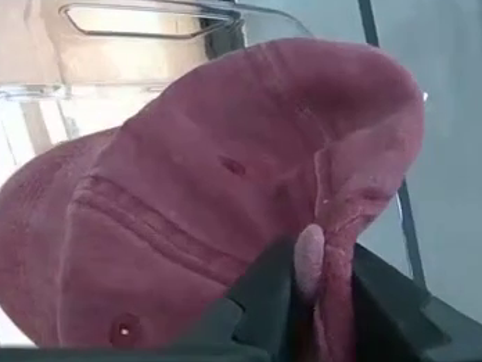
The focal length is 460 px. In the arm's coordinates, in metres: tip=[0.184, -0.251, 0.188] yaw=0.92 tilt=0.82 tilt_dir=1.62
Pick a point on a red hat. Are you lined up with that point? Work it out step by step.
Red hat: pixel (198, 221)
Spot straight below the gripper: (72, 259)
Offset right in the image ≈ -0.016 m (as if seen from straight overhead; perspective puts the point's pixel right of the landing spot)
Offset up in the image ≈ 0.013 m
Image right, in the arm's axes = (cos(yaw), sin(yaw)) = (cos(0.92), sin(0.92)) = (0.606, 0.796)
Image up, in the arm's axes = (-sin(yaw), cos(yaw)) = (-0.796, 0.606)
Move = offset right * image right + offset up * image up = -0.016 * (0.606, 0.796) + 0.013 * (-0.796, 0.606) = (-0.020, -0.005) m
Goal = tip + move = (0.184, -0.251) + (-0.020, -0.005) = (0.164, -0.256) m
Distance to move = sqrt((-0.020)^2 + (-0.005)^2) = 0.021 m
Lined up (within 0.02 m)? 0.021 >= 0.02, so no
